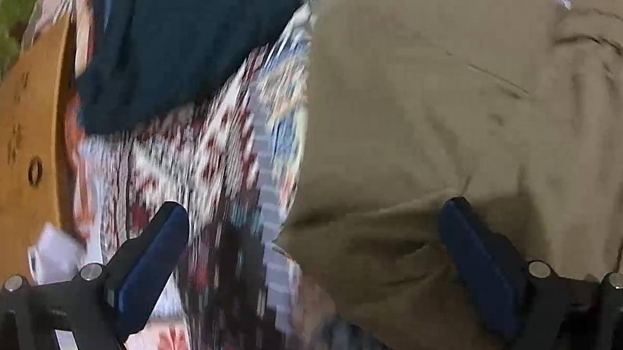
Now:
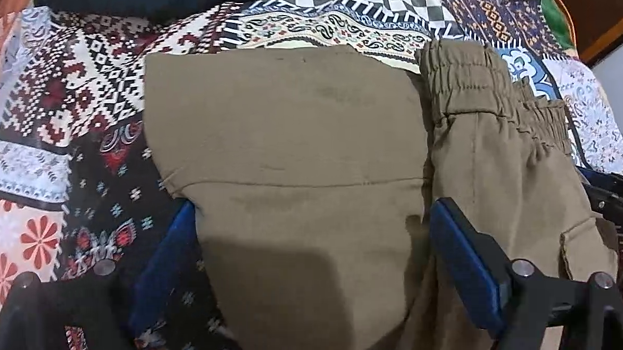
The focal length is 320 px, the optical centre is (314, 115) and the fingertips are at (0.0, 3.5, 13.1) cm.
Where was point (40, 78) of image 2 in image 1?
[119, 207]
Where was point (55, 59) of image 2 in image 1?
[125, 183]
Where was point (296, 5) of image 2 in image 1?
[314, 34]
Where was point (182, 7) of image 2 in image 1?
[213, 78]
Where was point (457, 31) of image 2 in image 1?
out of view
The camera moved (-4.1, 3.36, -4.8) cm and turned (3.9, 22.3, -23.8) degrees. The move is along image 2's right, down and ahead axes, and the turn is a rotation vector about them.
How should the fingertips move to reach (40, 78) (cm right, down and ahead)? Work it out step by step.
Same point in image 1: (119, 207)
Lens distortion: too large to triangulate
Estimated depth ~ 20.1 cm
Right of the camera ~ -23.9 cm
Down from the camera ~ -3.3 cm
Offset = (right, down, depth) - fingertips = (-23.9, -3.3, 20.1) - (0.0, 3.5, 13.1) = (-23.9, -6.8, 7.0) cm
Between the fingers? no
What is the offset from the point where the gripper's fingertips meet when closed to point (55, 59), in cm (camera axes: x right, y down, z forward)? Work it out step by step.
Same point in image 1: (125, 183)
Lens distortion: too large to triangulate
Estimated depth ~ 21.6 cm
Right of the camera ~ -23.5 cm
Down from the camera ~ -5.1 cm
Offset = (right, down, depth) - fingertips = (-23.5, -5.1, 21.6) - (0.0, 3.5, 13.1) = (-23.5, -8.6, 8.5) cm
Between the fingers? no
